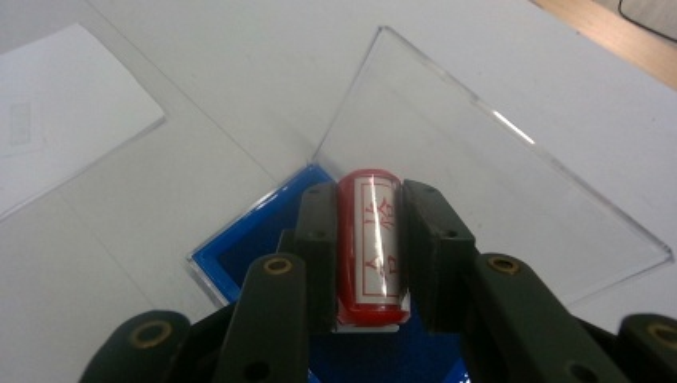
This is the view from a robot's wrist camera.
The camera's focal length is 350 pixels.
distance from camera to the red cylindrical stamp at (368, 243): 3.4 inches
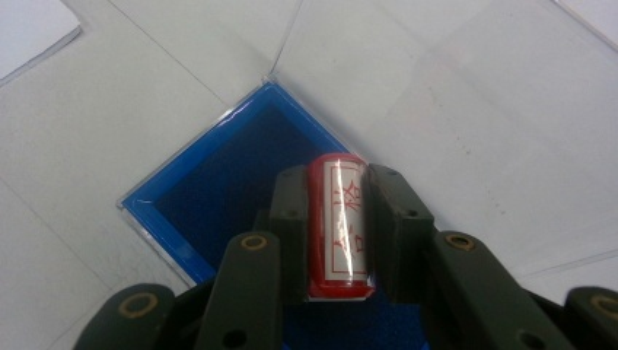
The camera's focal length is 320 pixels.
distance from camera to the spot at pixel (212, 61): 6.4 inches
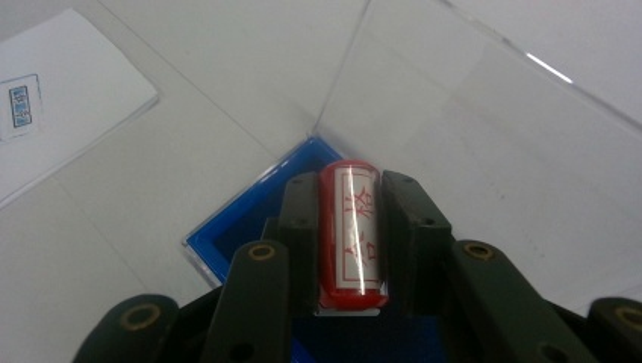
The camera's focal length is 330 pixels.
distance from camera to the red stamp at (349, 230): 3.4 inches
